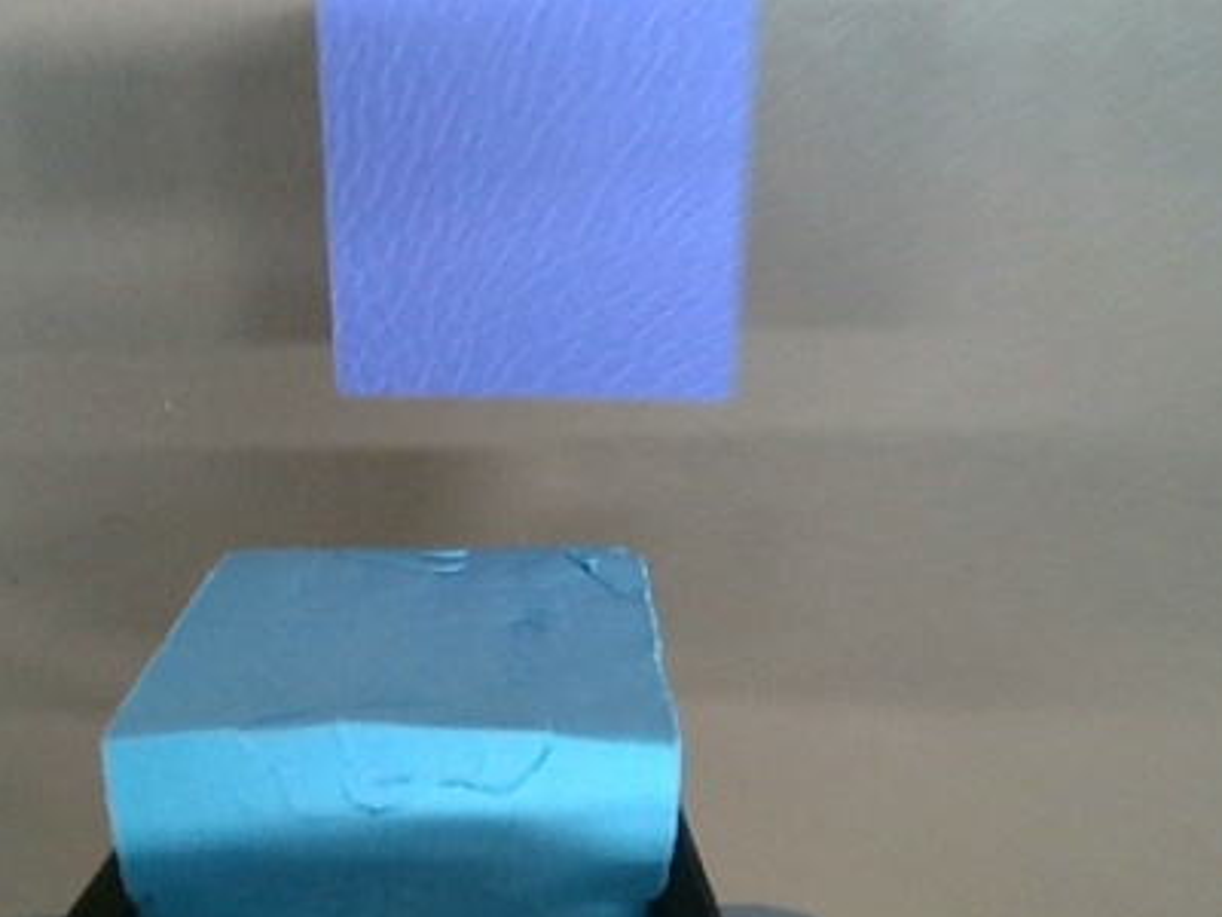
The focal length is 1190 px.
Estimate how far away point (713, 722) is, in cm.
26.0
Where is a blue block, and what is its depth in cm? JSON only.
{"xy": [398, 719], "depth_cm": 12.5}
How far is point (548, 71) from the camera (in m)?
0.161
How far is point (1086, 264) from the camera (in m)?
0.223
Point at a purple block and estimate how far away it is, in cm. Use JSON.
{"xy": [539, 184], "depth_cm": 16.5}
